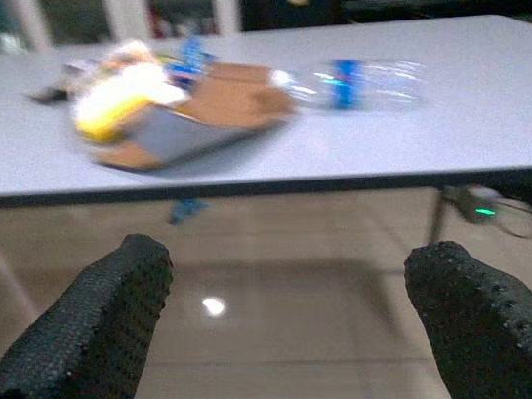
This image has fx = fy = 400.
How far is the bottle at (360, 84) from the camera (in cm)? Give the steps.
Real span ≈ 15.4 cm
Opposite edges: (274, 83), (420, 86)
Span in the image = sqrt((420 - 274)^2 + (86 - 83)^2) = 146 px
Depth = focal length * real span / span in the image = 400 * 15.4 / 146 = 42.2 cm
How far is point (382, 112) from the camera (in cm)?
41.5
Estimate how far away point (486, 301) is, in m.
0.071
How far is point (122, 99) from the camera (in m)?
0.412
